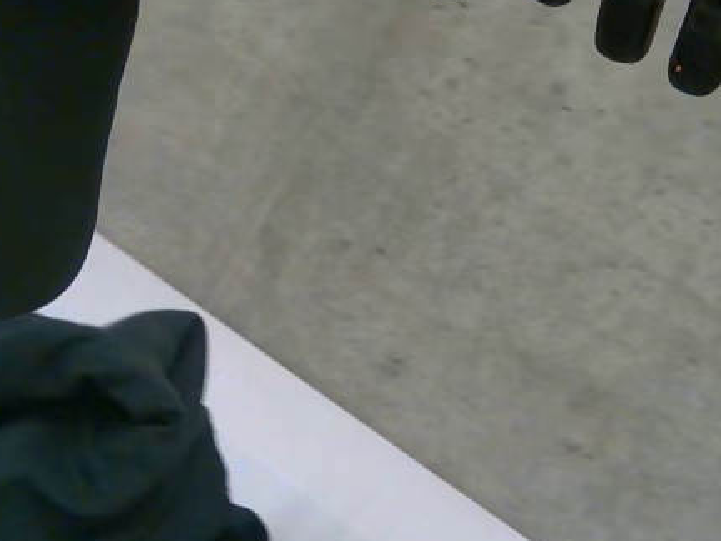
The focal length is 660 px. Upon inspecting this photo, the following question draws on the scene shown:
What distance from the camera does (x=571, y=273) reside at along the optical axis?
2.101 feet

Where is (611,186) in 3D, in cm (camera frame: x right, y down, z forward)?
(24.5, -8.2, 61.9)

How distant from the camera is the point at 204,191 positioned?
0.753 metres

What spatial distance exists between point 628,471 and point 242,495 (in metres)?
0.381

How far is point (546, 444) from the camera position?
66.8 centimetres

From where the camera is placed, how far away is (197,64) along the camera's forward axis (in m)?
0.738

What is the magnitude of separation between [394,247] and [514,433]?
229 mm

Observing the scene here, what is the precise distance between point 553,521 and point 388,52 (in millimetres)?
515

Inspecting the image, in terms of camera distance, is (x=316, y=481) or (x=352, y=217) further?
(x=352, y=217)

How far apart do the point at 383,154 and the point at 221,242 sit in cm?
21.1

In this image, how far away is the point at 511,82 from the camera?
637 millimetres

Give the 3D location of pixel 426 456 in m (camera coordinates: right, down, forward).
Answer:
(0.071, 0.198, 0.708)

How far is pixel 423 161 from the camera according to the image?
26.51 inches

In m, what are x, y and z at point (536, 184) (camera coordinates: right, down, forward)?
(0.176, -0.086, 0.641)

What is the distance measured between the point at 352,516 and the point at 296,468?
65 millimetres

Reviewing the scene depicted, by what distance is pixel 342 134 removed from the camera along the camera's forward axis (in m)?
0.696

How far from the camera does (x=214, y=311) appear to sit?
0.765 meters

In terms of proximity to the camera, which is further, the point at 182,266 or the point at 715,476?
the point at 182,266

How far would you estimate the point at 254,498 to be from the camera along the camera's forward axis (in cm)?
52.2

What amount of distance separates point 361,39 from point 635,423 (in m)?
0.480

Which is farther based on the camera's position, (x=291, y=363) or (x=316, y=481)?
(x=291, y=363)
